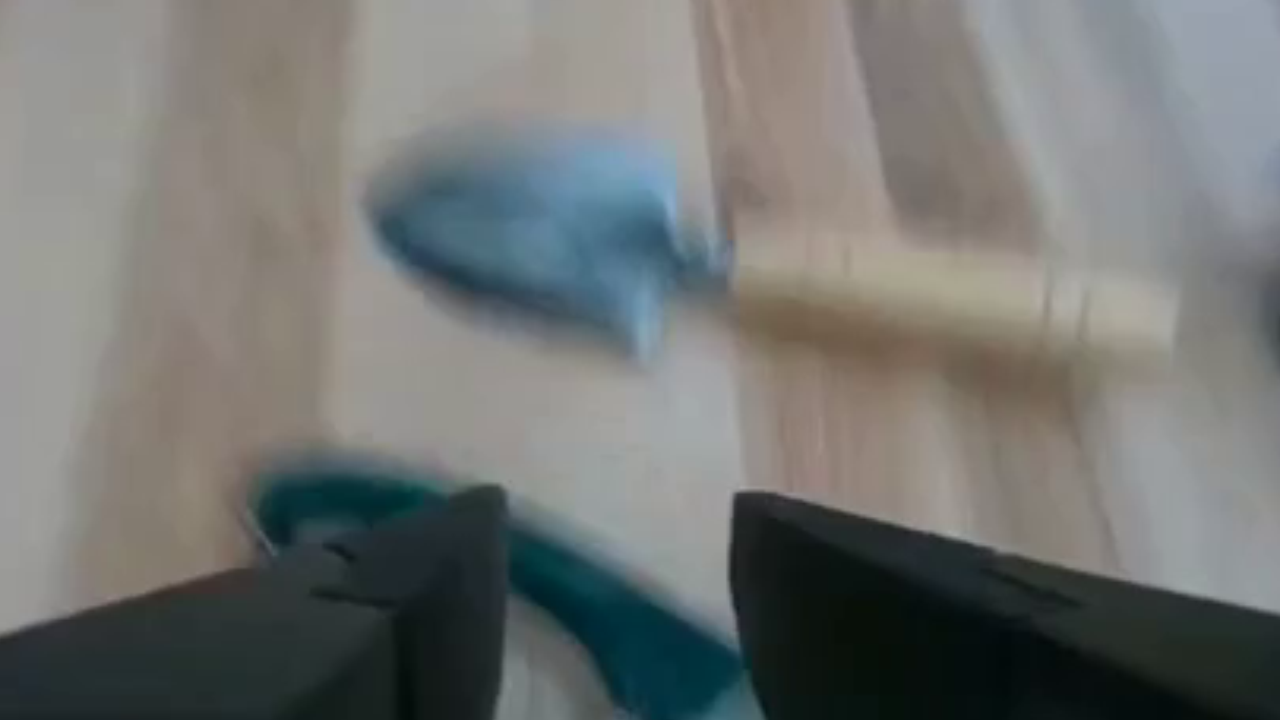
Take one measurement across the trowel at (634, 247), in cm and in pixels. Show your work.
Actual size ≈ 15.7 cm
Opposite edges: (385, 178), (1049, 362)
Apparent size = sqrt((1049 - 385)^2 + (362 - 178)^2) = 689 px
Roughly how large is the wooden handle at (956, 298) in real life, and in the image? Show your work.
Actual size ≈ 9.6 cm
Opposite edges: (735, 270), (1174, 326)
Apparent size = sqrt((1174 - 735)^2 + (326 - 270)^2) = 443 px
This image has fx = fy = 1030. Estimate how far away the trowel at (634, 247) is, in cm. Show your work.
Distance = focal length * actual size / apparent size = 1030 * 15.7 / 689 = 23.5 cm
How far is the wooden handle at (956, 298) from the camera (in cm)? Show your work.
Distance = focal length * actual size / apparent size = 1030 * 9.6 / 443 = 22.3 cm
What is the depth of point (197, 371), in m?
0.212
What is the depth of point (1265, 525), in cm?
21.8
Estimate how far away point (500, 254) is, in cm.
23.1
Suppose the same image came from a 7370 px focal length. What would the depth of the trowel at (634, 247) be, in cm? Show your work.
Distance = focal length * actual size / apparent size = 7370 * 15.7 / 689 = 167.9 cm
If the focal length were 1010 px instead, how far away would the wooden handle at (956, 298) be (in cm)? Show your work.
Distance = focal length * actual size / apparent size = 1010 * 9.6 / 443 = 21.9 cm
